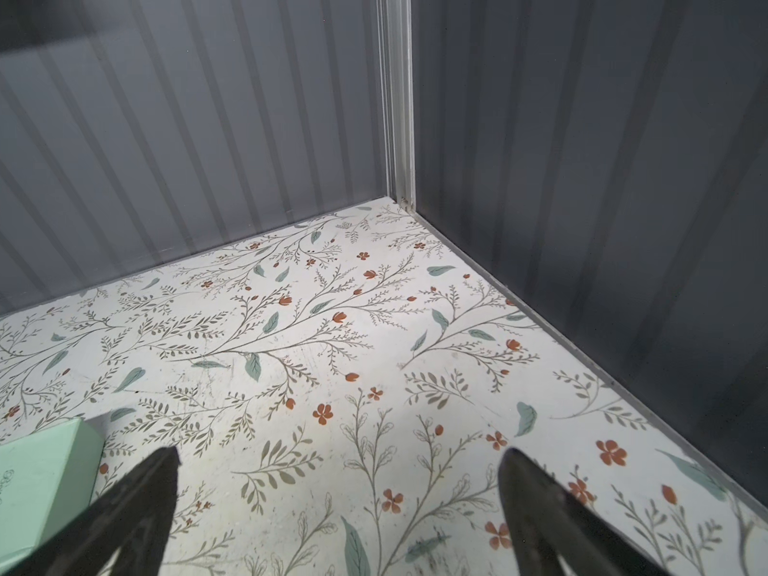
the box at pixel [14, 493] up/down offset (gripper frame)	Down by 13 cm
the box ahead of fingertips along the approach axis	7 cm
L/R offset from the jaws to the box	Left by 22 cm
